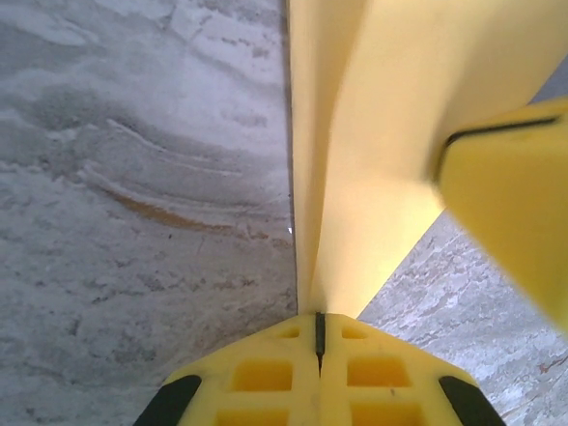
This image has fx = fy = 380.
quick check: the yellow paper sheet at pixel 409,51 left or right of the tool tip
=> right
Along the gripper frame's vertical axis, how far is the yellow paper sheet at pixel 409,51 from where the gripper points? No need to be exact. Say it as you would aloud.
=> up by six centimetres
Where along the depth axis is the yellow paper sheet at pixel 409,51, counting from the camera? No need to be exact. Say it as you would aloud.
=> eight centimetres
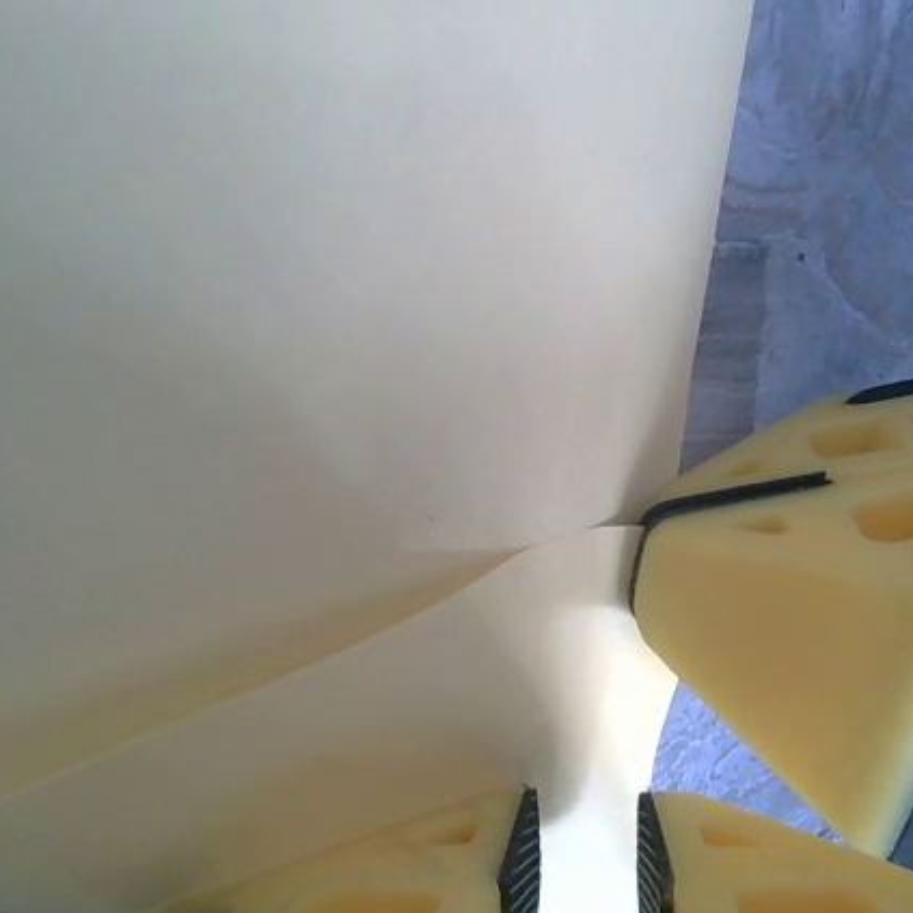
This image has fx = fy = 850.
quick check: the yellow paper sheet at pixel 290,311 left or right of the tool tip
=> left
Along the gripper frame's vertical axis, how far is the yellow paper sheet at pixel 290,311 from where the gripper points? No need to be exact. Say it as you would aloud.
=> up by six centimetres
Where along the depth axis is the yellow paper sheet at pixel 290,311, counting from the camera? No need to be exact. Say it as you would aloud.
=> six centimetres
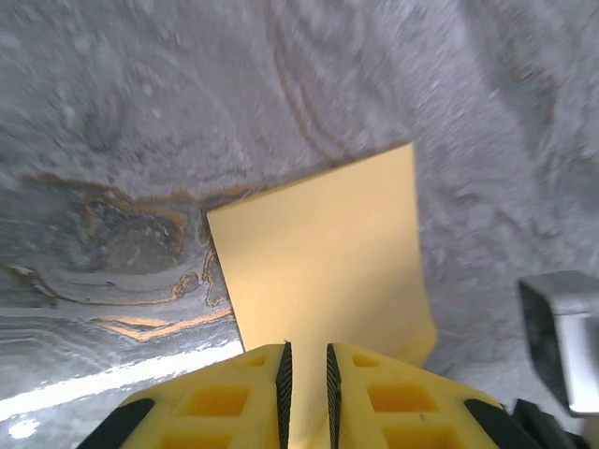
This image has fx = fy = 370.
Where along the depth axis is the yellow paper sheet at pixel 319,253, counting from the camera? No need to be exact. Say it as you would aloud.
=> fifteen centimetres
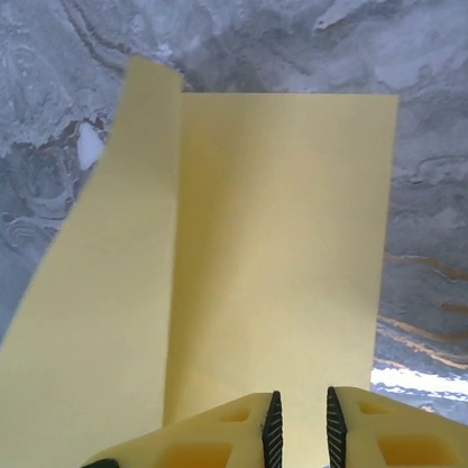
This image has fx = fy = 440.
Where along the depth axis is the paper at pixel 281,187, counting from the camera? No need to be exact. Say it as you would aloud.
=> twelve centimetres
